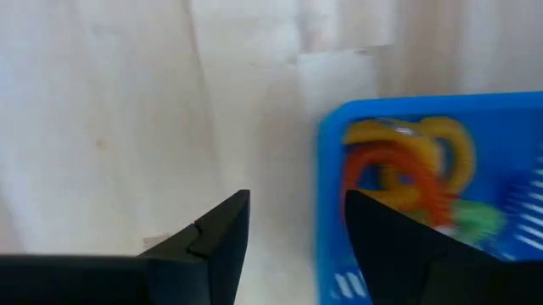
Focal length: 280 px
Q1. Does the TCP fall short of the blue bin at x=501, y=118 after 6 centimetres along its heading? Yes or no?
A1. No

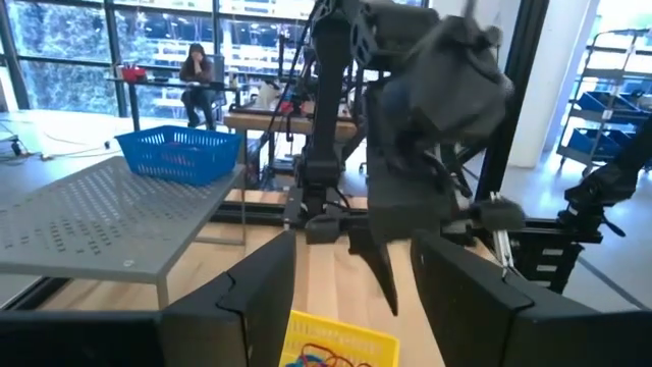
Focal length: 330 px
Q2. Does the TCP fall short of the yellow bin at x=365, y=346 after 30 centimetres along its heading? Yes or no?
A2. No

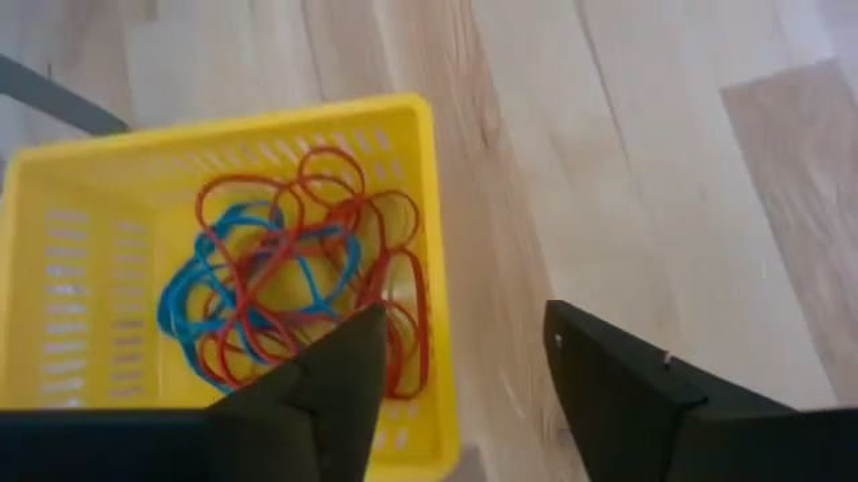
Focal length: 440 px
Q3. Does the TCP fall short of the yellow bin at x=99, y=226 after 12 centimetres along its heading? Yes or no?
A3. No

